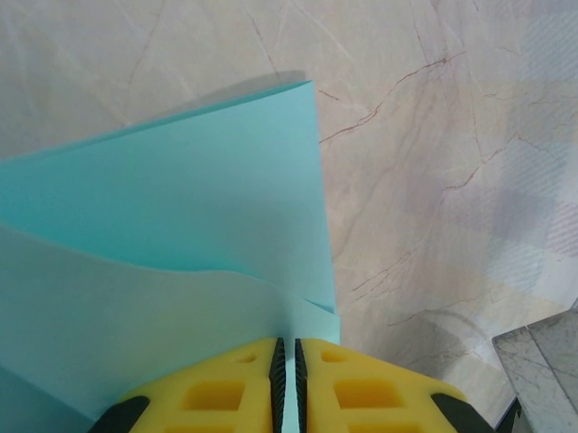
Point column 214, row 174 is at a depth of 0.07 m.
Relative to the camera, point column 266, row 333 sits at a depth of 0.09 m.
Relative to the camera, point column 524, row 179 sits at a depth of 0.20 m.
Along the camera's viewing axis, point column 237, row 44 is 0.07 m out.
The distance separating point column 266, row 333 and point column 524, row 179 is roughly 0.18 m.
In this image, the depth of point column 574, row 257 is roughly 0.37 m.
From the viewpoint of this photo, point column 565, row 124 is 0.22 m away.
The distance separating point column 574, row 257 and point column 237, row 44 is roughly 0.43 m.
